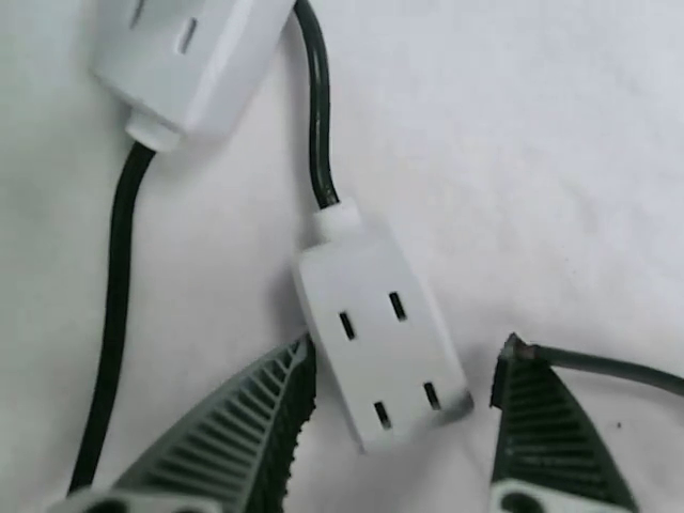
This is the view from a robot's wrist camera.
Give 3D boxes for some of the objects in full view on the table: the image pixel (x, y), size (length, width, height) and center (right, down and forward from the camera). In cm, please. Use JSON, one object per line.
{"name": "white power outlet", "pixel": [388, 350], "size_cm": [5.5, 2.8, 2.0], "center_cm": [0.8, 1.5, 12.0]}

